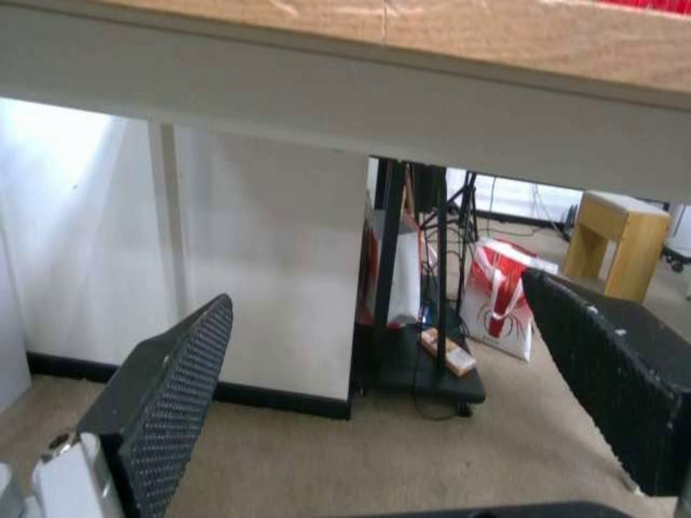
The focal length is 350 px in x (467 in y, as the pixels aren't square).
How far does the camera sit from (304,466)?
34.08 inches

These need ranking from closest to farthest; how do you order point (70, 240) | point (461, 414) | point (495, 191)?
point (70, 240)
point (461, 414)
point (495, 191)

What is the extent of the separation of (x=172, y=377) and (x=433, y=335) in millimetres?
1207

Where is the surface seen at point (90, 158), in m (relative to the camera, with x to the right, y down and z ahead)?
(-0.605, -0.191, 0.814)

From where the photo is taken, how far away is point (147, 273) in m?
0.895

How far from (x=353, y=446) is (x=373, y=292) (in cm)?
37.5

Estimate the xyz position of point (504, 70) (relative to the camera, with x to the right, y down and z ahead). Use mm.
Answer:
(66, -61, 145)

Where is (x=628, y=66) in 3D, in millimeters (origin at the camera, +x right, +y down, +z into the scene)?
(113, -60, 139)

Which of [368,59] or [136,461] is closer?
[136,461]

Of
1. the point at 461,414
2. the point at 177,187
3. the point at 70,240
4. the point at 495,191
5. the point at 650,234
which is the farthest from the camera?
the point at 495,191

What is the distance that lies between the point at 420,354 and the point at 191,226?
2.463 ft

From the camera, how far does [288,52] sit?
15.3 cm

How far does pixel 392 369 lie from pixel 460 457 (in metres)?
0.258

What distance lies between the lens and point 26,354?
973 mm

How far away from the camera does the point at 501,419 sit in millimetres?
1074

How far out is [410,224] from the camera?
115.1 cm

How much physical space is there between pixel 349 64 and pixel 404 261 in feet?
3.183

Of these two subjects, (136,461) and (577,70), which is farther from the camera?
(577,70)

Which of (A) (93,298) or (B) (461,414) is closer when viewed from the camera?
(A) (93,298)

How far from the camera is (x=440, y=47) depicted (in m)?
0.141

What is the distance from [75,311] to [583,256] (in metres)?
2.415

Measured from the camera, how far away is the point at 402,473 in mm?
884

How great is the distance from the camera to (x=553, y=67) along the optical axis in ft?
0.461
